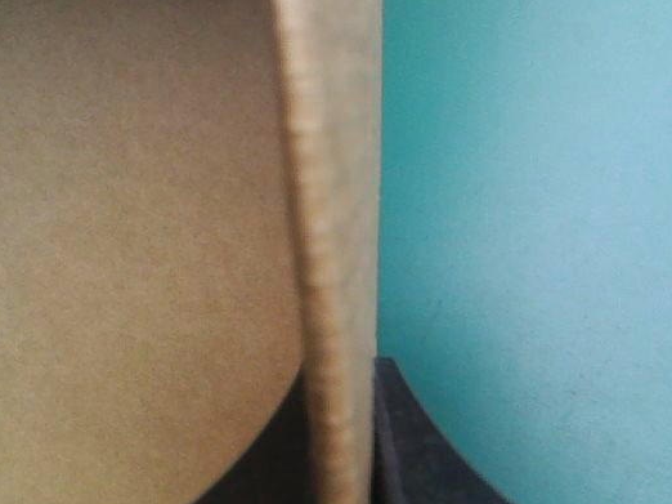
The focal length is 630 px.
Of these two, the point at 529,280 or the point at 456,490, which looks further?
the point at 529,280

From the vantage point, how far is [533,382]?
13.07 inches

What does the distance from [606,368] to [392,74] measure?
209 millimetres

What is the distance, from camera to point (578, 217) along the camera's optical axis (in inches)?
13.71

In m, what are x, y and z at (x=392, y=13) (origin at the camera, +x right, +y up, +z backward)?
(0.036, 0.152, -0.404)

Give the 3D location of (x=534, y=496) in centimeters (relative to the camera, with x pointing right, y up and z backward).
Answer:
(9.8, -12.0, -31.7)

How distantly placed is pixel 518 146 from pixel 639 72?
0.078m

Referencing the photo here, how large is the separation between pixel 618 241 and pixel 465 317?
0.297 feet

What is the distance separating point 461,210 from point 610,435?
13.9 centimetres

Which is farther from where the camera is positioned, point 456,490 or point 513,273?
point 513,273

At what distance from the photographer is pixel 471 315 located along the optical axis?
1.143 ft

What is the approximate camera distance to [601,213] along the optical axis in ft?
1.135

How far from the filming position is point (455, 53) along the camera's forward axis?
387mm

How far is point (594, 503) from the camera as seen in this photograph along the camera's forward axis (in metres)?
0.311

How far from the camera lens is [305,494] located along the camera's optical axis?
0.250ft

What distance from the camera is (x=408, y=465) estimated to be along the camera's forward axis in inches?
3.23

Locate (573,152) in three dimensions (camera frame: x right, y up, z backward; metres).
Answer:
(0.134, 0.056, -0.357)

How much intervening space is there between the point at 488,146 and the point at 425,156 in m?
0.037

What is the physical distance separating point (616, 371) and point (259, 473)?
0.948ft

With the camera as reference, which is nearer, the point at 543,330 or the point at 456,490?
the point at 456,490

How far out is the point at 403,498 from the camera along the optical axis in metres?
0.076
